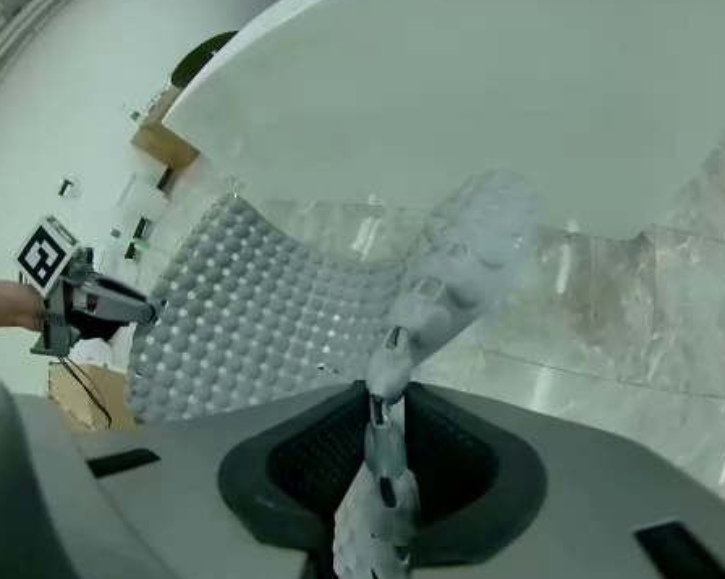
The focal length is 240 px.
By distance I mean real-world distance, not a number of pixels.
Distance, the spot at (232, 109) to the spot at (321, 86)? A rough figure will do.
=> About 29 centimeters.
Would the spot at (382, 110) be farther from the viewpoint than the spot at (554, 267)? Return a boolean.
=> false
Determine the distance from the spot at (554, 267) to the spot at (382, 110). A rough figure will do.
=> About 52 centimeters, straight-line.
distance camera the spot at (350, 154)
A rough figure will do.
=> I'd say 55 centimeters.
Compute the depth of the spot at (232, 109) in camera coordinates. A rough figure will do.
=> 48 centimeters.
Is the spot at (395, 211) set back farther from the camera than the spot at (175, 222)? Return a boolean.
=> false
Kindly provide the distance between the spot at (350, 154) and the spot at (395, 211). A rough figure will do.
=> Around 25 centimeters.
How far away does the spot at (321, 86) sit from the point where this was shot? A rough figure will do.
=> Roughly 35 centimeters.
